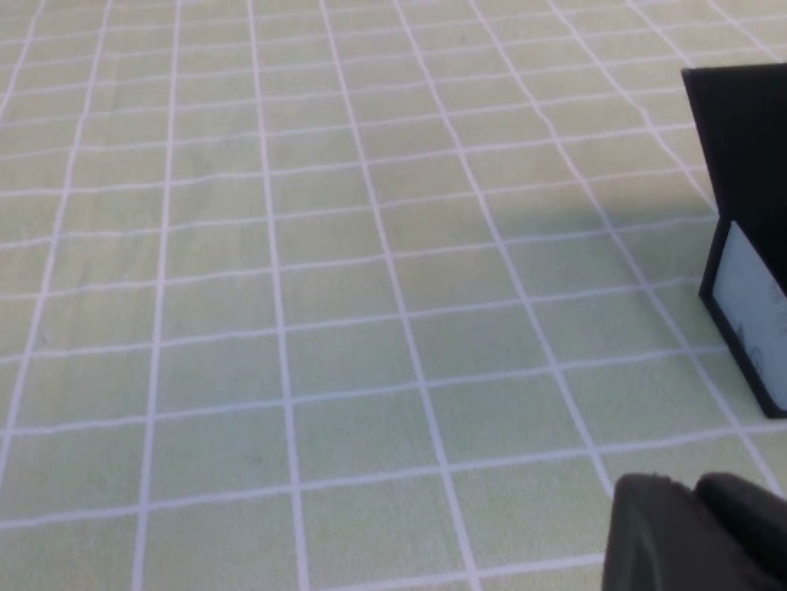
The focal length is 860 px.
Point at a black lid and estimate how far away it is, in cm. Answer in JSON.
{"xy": [751, 111], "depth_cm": 31.0}
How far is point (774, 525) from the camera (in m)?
0.095
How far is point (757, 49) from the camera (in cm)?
51.7
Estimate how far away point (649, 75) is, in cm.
50.2
